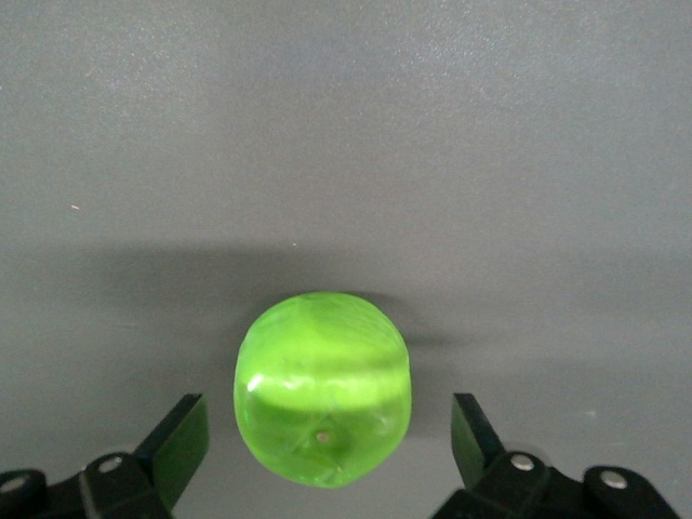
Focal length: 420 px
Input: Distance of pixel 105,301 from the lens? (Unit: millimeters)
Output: around 216 mm
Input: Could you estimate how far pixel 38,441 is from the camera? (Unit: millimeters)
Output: around 234 mm
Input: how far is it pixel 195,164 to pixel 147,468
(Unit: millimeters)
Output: around 137 mm
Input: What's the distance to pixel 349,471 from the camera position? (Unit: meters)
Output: around 0.155 m
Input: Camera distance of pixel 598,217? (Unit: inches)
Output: around 8.1 in
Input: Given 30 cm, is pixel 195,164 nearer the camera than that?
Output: yes
